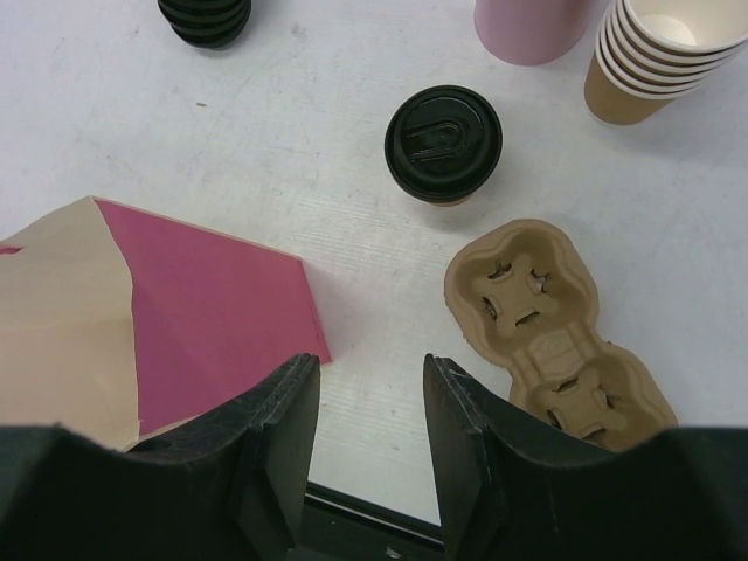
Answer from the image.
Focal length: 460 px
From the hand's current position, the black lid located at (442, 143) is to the right.
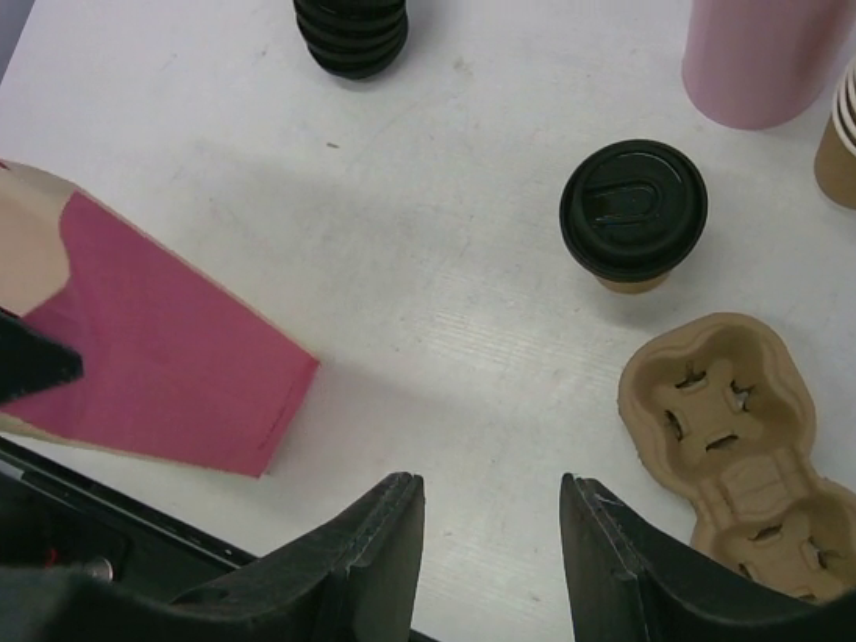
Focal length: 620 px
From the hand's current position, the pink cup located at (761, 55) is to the right.
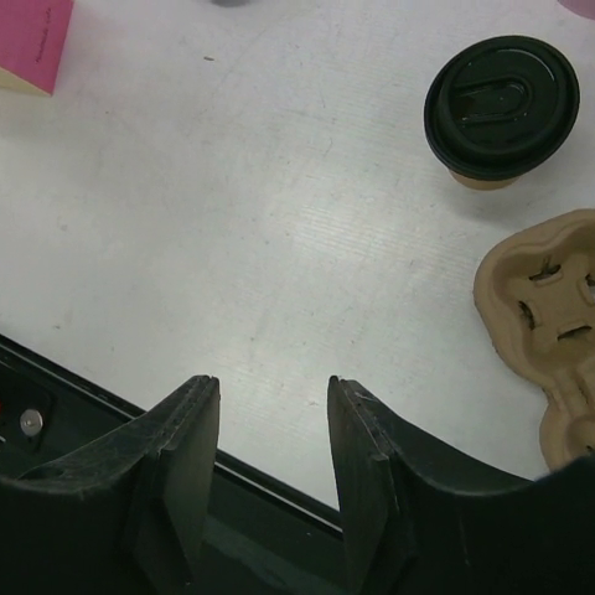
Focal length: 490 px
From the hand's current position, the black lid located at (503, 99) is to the right.
